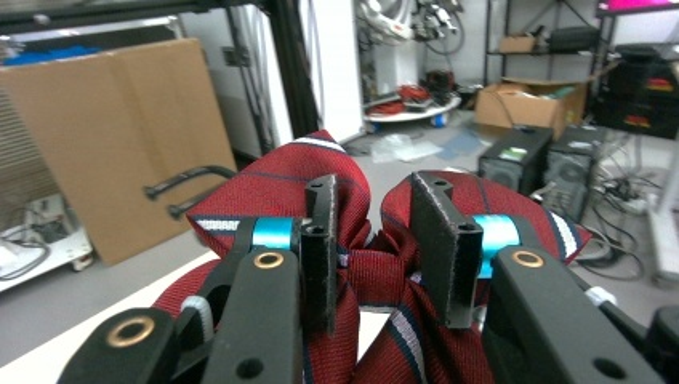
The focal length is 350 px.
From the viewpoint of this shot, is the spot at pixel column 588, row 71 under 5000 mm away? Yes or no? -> Yes.
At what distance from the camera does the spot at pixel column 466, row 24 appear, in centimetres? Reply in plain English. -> The distance between the lens and the spot at pixel column 466, row 24 is 289.0 cm.
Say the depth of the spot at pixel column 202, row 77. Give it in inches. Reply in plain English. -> Measured from the camera, the spot at pixel column 202, row 77 is 65.6 in away.
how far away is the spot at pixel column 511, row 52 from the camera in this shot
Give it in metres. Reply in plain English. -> Seen from the camera, the spot at pixel column 511, row 52 lies at a depth of 2.627 m.
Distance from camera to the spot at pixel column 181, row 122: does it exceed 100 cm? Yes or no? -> Yes.
